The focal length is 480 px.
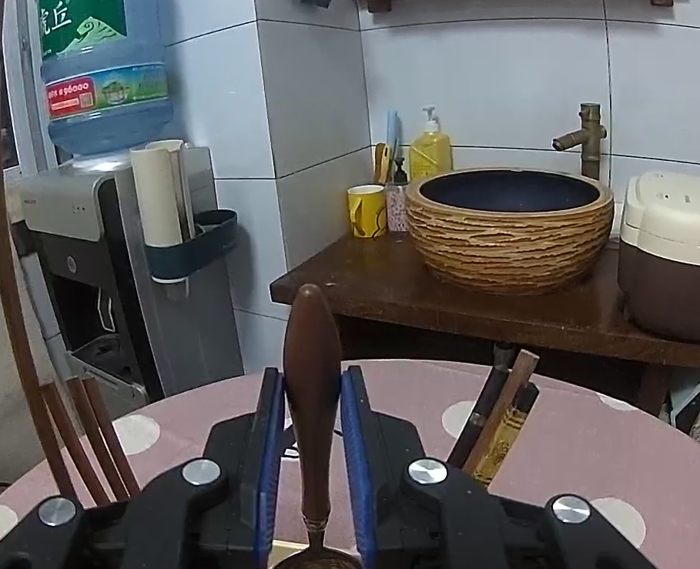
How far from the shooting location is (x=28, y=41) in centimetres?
78.5

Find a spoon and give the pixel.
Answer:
(313,373)

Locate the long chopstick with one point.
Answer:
(3,265)

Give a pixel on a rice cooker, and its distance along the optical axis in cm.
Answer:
[688, 257], 48.6 cm

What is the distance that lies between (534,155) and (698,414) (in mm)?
660

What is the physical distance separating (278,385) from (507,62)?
3.394 feet

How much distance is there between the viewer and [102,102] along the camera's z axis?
706 millimetres

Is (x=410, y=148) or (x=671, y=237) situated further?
(x=410, y=148)

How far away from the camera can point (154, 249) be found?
0.752 m

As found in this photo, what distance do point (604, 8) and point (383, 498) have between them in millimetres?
1080

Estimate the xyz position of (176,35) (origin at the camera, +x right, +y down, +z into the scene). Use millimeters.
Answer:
(-347, -507, 822)

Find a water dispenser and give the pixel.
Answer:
[126,257]

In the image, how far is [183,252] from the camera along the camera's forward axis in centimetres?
76.1

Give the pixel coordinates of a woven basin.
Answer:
(511, 226)

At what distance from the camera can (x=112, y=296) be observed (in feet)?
2.546

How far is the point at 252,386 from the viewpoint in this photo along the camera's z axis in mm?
567

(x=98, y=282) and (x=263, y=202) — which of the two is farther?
(x=263, y=202)

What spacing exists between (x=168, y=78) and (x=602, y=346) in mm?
947

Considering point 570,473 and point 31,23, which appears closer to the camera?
point 570,473

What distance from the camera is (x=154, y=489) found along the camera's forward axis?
0.240 ft

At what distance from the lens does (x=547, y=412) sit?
477 mm

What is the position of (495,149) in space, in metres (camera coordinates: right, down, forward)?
(0.340, -0.306, 1.027)
